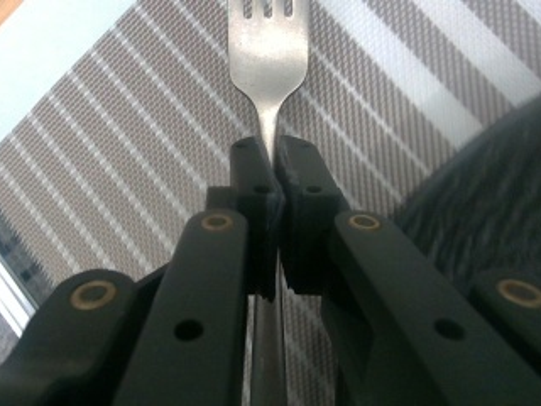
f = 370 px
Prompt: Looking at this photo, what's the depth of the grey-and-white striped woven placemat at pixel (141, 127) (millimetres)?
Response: Maybe 143 mm.

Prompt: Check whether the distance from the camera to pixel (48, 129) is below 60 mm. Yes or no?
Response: No.

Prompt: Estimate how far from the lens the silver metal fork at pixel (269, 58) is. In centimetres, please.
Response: It's roughly 12.0 cm from the lens.

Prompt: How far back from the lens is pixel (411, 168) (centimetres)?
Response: It's 13.2 cm away.

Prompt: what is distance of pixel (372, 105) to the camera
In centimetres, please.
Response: Approximately 13.3 cm.

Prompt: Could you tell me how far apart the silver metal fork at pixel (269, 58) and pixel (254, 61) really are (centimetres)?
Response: It's about 0.5 cm.

